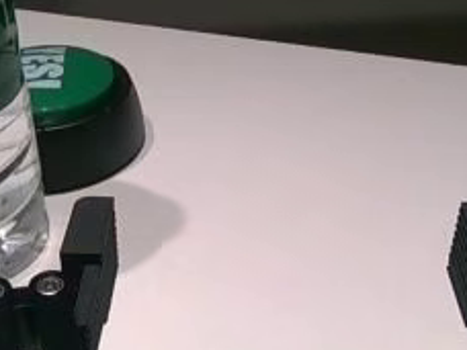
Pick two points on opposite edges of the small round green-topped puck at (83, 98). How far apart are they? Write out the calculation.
Physical span ≈ 6.1 cm
Edge pixels: (74, 47), (99, 180)
Span in the image = sqrt((99 - 74)^2 + (180 - 47)^2) = 135 px
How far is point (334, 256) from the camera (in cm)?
29.6
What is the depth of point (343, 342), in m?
0.260
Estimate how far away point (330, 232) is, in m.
0.310
